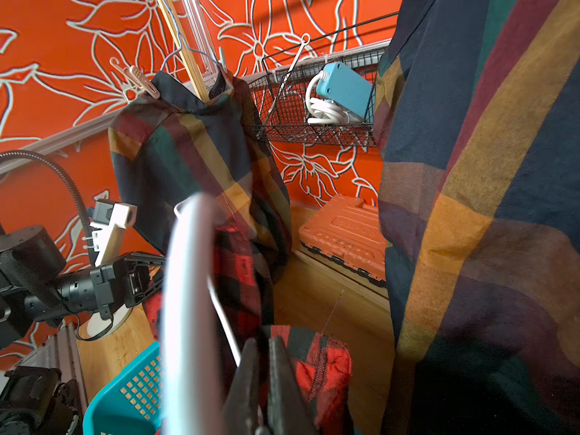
the surface at (400, 252) camera depth - 33.7 centimeters
the surface at (6, 118) camera depth - 47.7 centimeters
the surface at (238, 90) camera depth - 57.4 centimeters
